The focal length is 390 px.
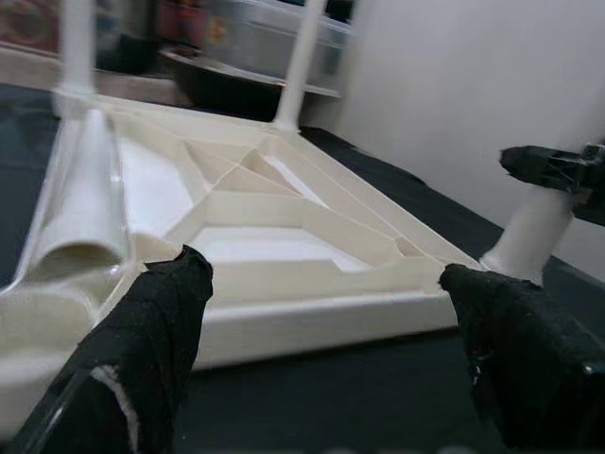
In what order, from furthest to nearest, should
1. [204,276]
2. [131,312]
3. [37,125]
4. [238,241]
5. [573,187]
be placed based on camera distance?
1. [37,125]
2. [238,241]
3. [573,187]
4. [204,276]
5. [131,312]

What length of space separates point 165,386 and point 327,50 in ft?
2.461

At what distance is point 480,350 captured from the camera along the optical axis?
8.4 centimetres

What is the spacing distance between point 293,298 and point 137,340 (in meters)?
0.138

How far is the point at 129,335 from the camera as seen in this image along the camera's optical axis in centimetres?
6.2

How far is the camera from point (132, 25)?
0.826 metres

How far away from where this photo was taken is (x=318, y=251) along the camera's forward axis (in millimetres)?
295

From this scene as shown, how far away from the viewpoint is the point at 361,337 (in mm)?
214

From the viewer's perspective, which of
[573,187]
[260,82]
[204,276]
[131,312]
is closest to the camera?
[131,312]

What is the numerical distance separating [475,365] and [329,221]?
228 mm

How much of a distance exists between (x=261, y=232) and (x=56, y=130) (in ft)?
0.857

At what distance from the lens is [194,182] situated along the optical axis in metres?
0.328

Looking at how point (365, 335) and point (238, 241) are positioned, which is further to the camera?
point (238, 241)

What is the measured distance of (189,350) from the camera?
0.275 feet

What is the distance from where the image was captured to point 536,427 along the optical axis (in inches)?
2.62

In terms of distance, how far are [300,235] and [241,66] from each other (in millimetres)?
471

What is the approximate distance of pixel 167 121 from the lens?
0.430 metres

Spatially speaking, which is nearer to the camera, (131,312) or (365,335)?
(131,312)

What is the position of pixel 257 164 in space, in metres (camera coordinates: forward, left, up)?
(0.448, 0.055, 0.073)

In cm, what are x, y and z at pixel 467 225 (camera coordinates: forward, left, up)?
(50.4, -21.7, 0.1)

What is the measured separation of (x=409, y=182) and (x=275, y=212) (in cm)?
37.8

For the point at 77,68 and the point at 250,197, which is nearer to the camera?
the point at 250,197

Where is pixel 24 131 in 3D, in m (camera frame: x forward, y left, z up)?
(0.372, 0.275, 0.093)
